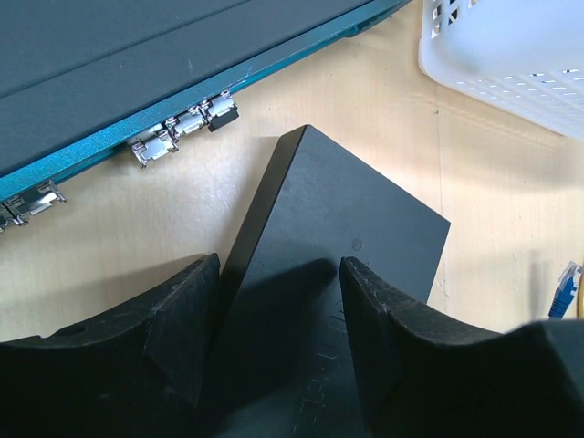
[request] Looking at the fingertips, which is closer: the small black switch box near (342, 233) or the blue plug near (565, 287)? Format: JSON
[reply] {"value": "small black switch box"}
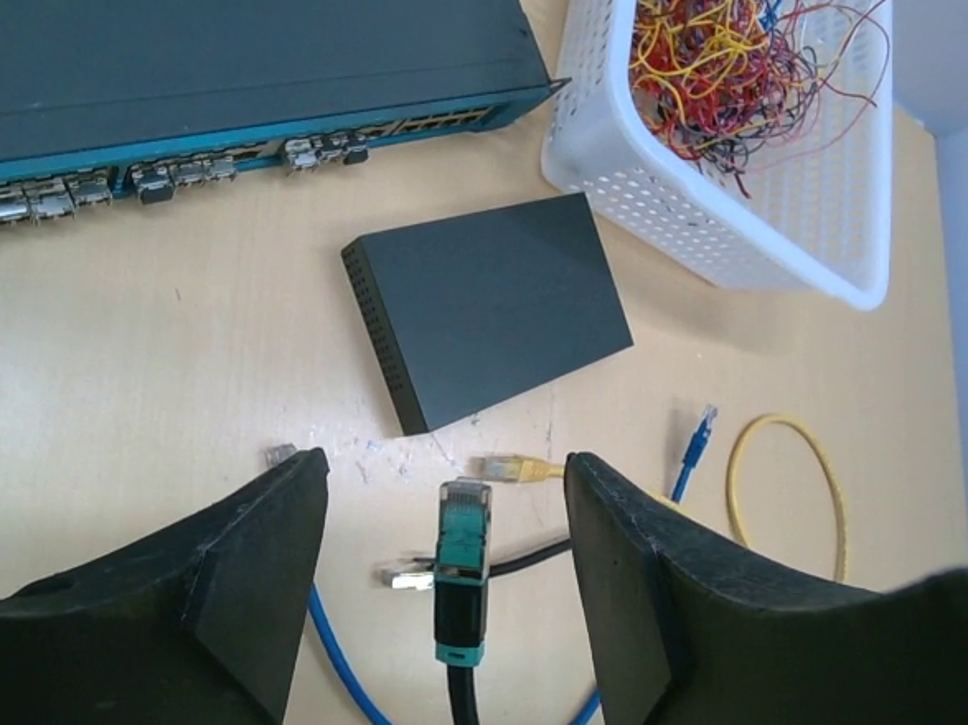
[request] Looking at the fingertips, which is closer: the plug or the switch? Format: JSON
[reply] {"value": "plug"}
